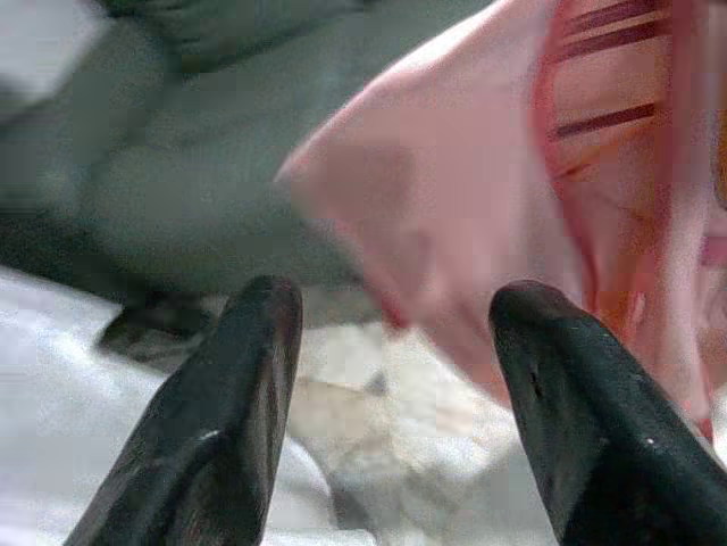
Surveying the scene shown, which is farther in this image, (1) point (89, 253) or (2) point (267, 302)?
(1) point (89, 253)

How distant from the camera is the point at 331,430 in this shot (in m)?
0.916

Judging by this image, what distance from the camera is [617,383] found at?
0.060 meters

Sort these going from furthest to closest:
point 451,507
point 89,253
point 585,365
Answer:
1. point 89,253
2. point 451,507
3. point 585,365

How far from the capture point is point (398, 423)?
2.834 feet

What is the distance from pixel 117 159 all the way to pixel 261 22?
0.418 metres

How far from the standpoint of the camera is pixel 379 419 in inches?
34.75

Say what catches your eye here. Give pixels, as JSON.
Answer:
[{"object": "pink cloth", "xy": [477, 204]}]

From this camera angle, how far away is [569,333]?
0.070 m

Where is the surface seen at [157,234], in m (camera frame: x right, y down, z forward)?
(-0.384, -0.069, 0.840)

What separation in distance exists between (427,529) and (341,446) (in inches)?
8.62

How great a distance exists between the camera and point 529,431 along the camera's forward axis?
0.081m

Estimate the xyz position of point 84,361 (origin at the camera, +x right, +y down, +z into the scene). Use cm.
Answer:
(-37.0, 11.6, 59.8)

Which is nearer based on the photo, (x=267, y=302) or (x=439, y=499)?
(x=267, y=302)

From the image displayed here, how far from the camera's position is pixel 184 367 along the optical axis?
0.066 metres

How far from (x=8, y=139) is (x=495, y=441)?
1072mm

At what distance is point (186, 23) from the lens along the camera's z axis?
99.0 centimetres

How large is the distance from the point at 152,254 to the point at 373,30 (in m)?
0.587
